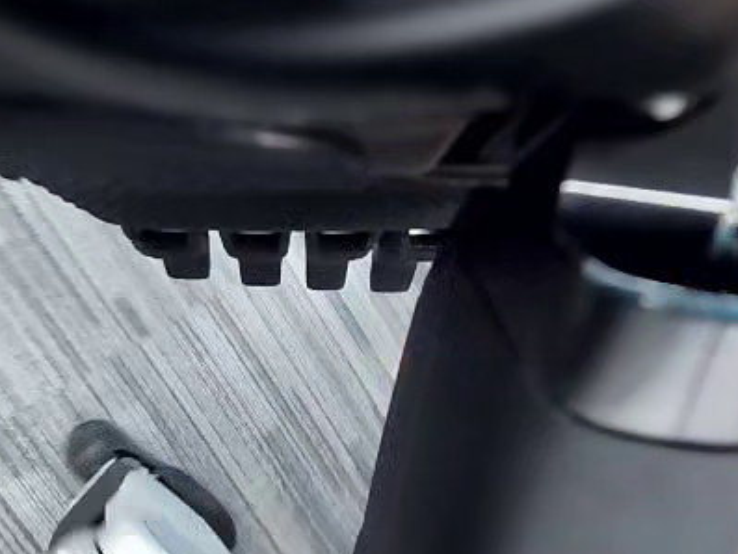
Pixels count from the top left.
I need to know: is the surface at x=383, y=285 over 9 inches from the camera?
no
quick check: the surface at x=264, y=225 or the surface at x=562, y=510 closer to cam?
the surface at x=562, y=510
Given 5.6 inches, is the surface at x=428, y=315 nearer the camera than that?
yes
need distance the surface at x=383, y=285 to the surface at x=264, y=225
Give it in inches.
about 1.9 inches
